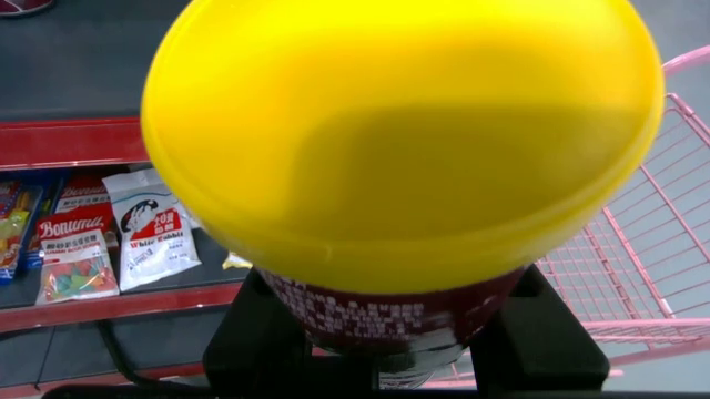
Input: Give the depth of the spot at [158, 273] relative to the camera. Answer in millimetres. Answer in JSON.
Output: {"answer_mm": 638}
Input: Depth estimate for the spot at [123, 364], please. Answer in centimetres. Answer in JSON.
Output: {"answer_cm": 91.5}
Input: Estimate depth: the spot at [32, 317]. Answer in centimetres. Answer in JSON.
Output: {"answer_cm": 61.8}
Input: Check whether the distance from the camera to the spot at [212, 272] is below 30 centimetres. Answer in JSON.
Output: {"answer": false}
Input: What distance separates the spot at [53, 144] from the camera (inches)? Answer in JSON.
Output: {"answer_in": 11.9}
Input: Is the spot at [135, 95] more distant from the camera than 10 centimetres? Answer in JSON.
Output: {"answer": true}
